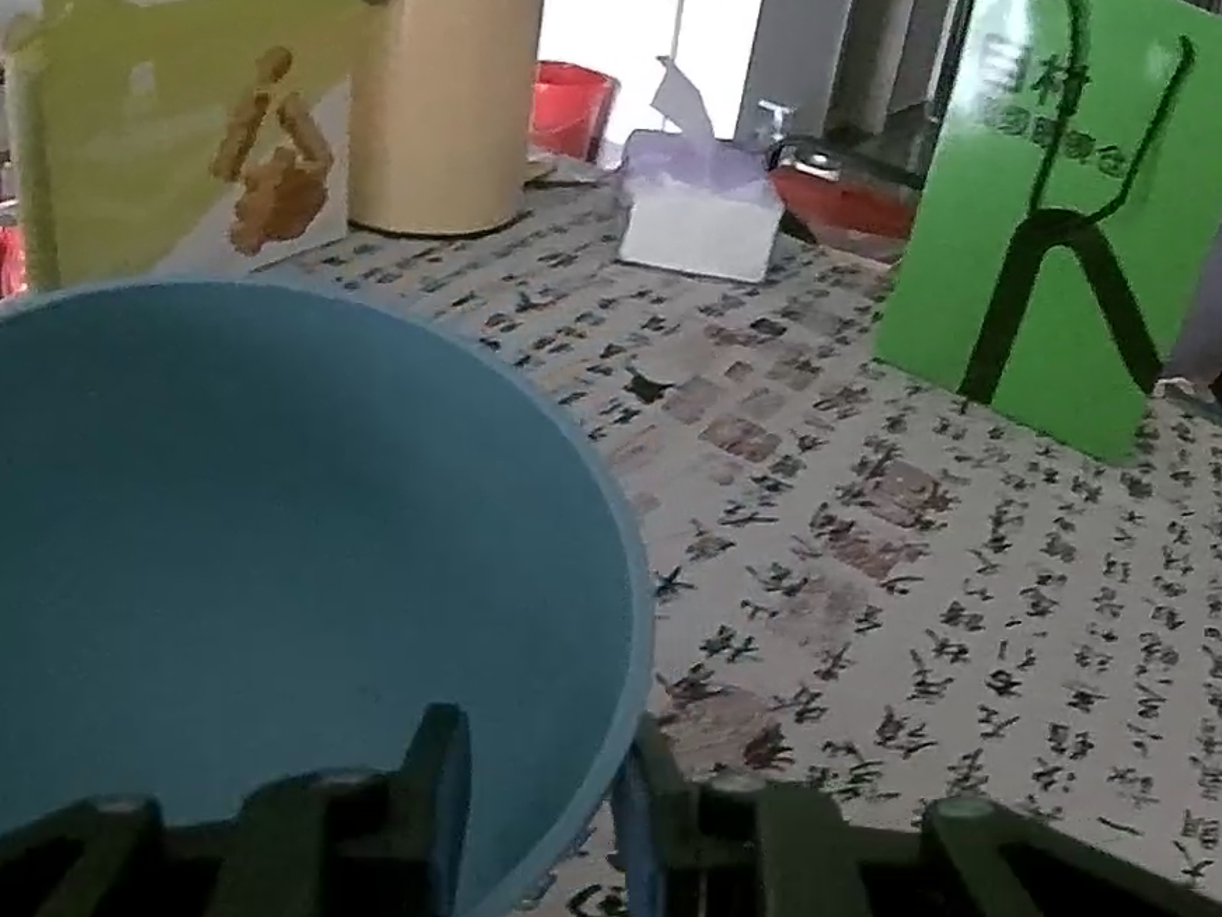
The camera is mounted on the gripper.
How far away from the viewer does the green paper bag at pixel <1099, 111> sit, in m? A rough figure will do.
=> Somewhere near 0.50 metres.
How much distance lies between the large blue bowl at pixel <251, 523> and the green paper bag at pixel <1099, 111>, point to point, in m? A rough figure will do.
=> Around 0.52 metres.
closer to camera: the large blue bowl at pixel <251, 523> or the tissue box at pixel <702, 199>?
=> That's the large blue bowl.
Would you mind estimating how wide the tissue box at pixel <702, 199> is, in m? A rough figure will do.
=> 0.11 metres, roughly.
